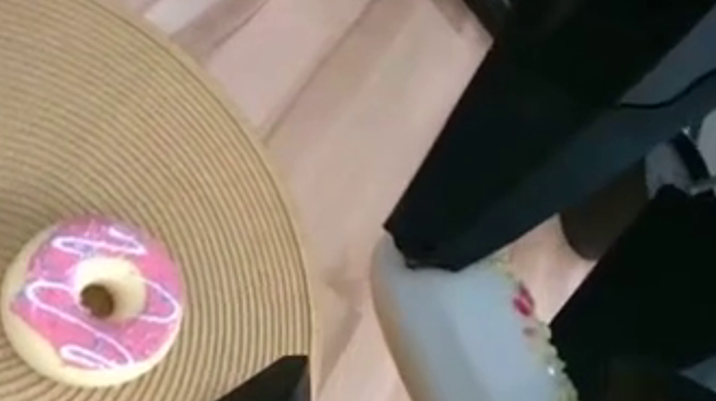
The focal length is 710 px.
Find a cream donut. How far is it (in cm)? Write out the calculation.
Position in the image: (92, 308)
Edges: (8, 275), (176, 331)
Apparent size = sqrt((176 - 8)^2 + (331 - 275)^2) = 177 px
Physical size ≈ 7.8 cm
Depth = focal length * physical size / apparent size = 710 * 7.8 / 177 = 31.3 cm
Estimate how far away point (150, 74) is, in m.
0.40
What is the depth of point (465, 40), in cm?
59.8
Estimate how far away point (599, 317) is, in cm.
14.1
